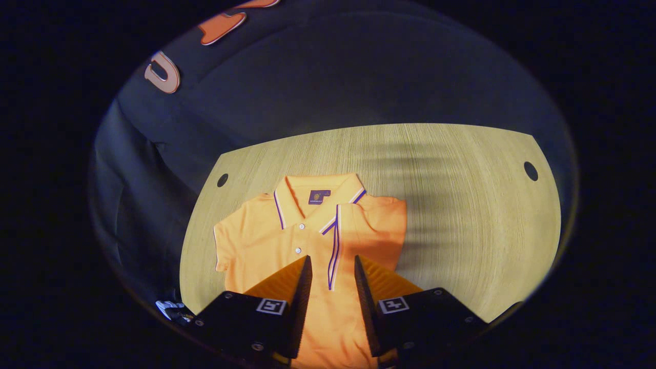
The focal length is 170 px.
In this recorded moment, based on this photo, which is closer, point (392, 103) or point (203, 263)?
point (392, 103)

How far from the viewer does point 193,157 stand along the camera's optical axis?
1.675 feet

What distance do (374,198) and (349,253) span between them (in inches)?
3.97

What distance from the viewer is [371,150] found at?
0.986 feet

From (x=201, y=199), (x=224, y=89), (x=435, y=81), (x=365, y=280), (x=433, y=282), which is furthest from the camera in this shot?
(x=201, y=199)

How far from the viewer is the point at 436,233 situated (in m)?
0.186

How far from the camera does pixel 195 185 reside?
59.9 cm

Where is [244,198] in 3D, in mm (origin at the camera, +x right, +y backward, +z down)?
(-202, -357, 25)

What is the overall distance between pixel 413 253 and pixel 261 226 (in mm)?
264

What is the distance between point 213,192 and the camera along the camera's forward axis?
426mm

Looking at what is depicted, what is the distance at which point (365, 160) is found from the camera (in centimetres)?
29.4

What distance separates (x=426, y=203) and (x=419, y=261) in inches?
3.81

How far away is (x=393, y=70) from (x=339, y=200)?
0.854ft

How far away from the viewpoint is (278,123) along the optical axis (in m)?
0.362

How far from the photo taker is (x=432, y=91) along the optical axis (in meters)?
0.199

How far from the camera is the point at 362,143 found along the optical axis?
31.7 cm

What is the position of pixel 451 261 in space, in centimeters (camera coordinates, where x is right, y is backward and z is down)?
(16.5, -15.4, 11.1)

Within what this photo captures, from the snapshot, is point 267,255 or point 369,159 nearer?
point 267,255

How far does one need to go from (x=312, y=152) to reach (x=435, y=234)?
0.294m

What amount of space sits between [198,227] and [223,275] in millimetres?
221

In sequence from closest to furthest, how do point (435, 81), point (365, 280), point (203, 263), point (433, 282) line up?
point (365, 280), point (433, 282), point (435, 81), point (203, 263)

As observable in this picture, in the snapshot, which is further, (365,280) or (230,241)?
(230,241)

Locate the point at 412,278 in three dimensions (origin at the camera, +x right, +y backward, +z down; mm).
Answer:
(109, -166, 133)
